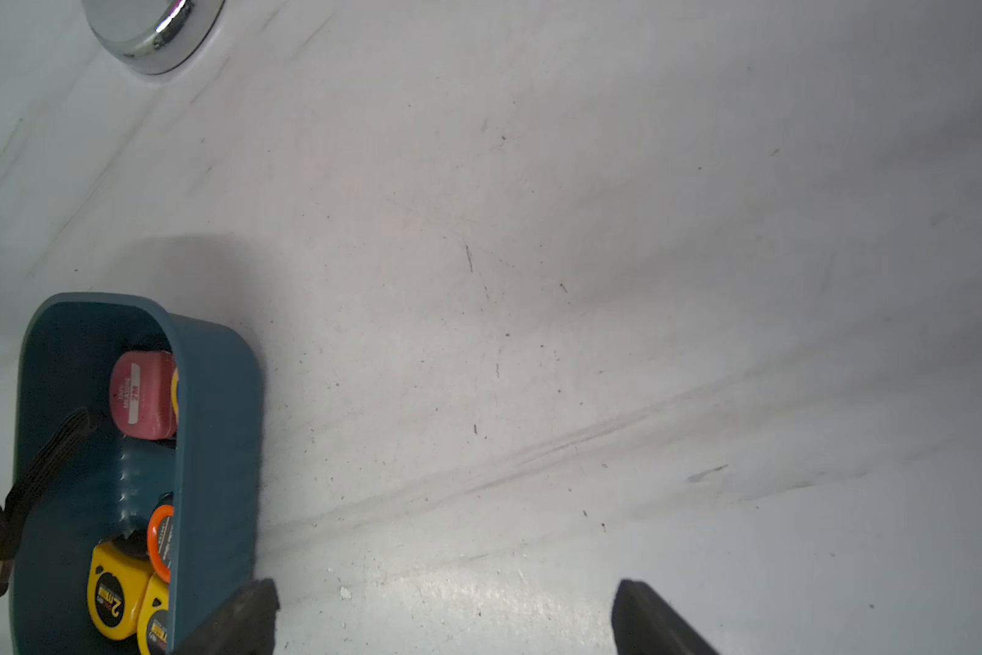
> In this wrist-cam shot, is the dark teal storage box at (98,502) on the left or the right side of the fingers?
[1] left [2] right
[1]
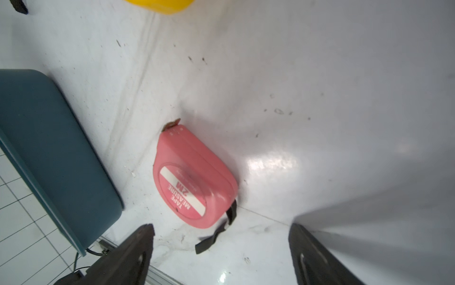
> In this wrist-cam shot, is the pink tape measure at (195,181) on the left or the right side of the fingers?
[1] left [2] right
[1]
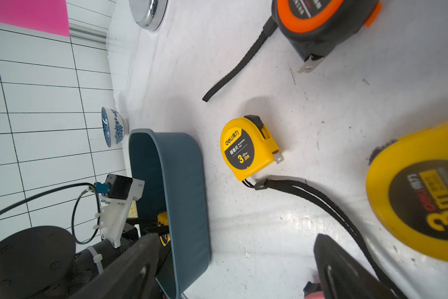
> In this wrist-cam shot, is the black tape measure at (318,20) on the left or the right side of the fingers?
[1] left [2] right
[2]
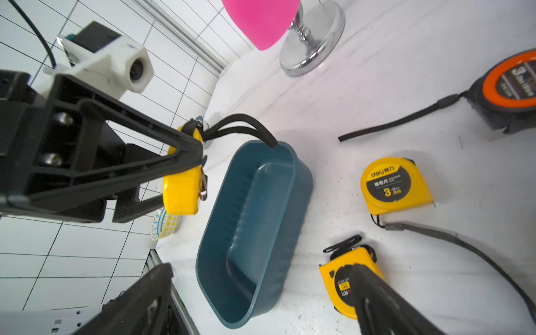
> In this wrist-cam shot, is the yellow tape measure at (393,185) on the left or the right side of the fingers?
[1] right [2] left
[1]
